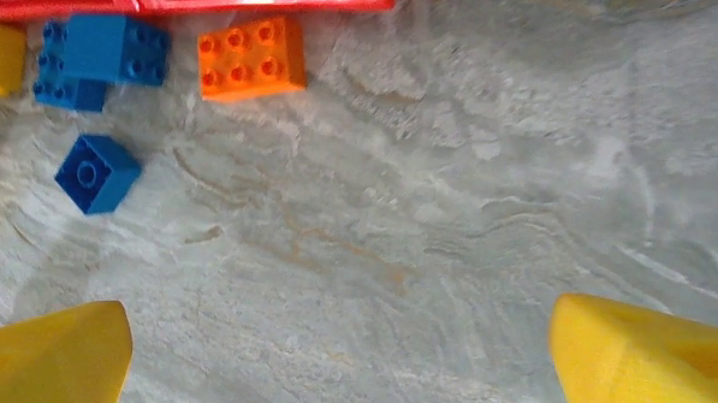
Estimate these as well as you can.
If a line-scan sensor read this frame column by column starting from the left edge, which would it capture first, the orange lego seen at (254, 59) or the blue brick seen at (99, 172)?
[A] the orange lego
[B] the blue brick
[B]
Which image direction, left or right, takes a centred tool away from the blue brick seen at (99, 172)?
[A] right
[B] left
[A]
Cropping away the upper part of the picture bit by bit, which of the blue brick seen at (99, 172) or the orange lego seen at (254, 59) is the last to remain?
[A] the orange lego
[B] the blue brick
[B]
